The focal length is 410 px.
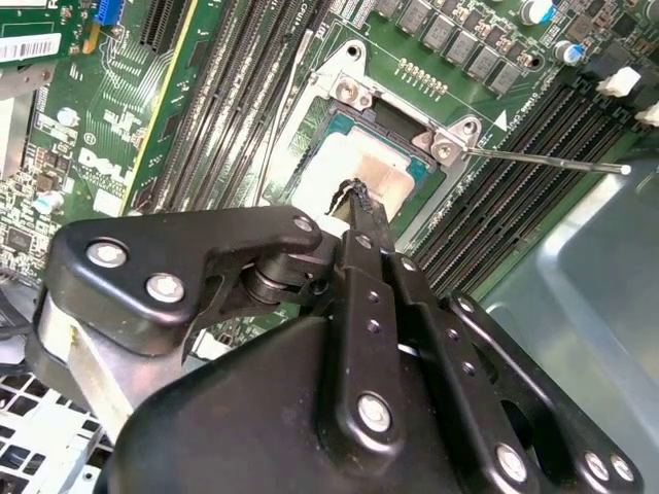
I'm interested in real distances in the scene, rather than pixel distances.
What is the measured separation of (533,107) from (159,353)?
0.163 meters

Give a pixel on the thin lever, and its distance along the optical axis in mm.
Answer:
[546,159], 126 mm

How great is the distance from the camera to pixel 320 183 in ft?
0.577

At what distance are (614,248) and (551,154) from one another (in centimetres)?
4.6

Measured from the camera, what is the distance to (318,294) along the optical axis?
11.6cm

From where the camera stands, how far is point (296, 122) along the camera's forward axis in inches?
6.70

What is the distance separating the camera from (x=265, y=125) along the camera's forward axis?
171 mm

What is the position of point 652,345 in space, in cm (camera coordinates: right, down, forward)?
(10.4, 3.2, 12.9)

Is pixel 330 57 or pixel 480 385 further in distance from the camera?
pixel 330 57

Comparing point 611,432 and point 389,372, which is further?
point 611,432

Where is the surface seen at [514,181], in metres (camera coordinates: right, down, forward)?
(0.080, -0.027, 0.176)

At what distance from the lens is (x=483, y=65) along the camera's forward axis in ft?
0.495

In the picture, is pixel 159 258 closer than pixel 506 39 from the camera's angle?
Yes

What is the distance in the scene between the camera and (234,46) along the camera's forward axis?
155 mm

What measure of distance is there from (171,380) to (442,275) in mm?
158

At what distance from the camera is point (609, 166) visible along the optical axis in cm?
10.5

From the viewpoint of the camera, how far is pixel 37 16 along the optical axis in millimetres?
119

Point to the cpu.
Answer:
(345,159)

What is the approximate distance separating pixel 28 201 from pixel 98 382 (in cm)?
17.4
